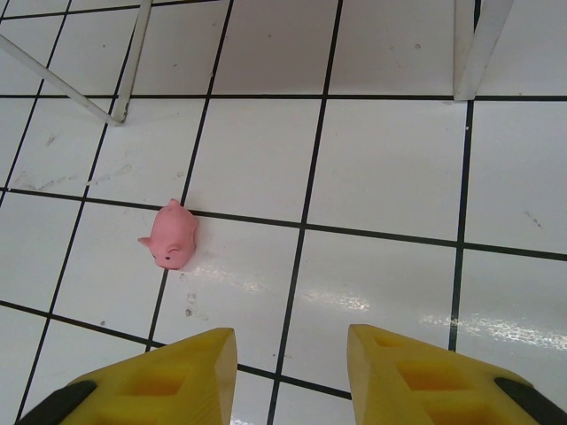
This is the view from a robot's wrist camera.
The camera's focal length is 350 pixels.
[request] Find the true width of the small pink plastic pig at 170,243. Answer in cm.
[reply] About 3.9 centimeters.
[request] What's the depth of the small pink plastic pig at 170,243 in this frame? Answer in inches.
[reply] About 9.5 inches.
